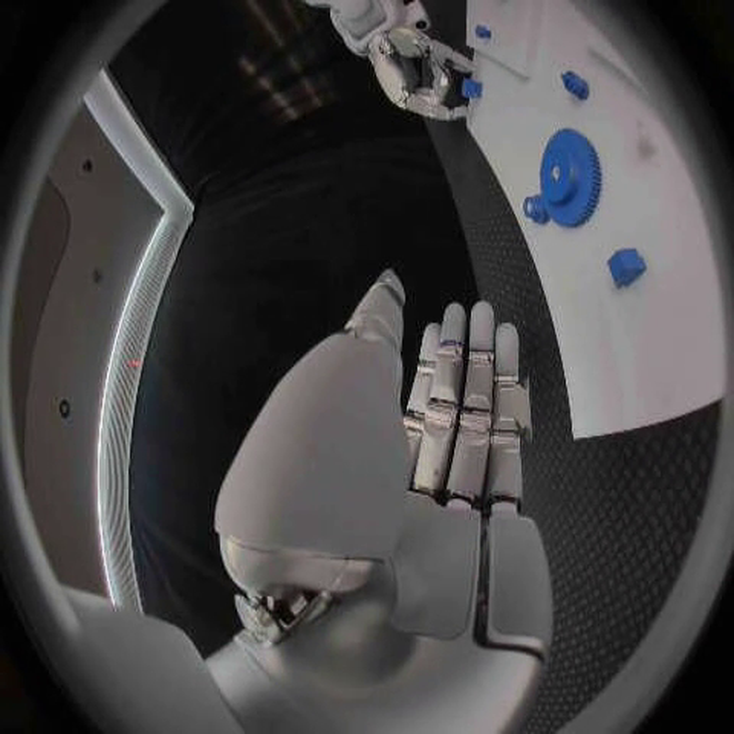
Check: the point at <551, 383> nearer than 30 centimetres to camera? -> yes
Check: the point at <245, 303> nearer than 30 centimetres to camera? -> no
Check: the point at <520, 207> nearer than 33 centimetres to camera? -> yes
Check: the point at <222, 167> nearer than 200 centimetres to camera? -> yes
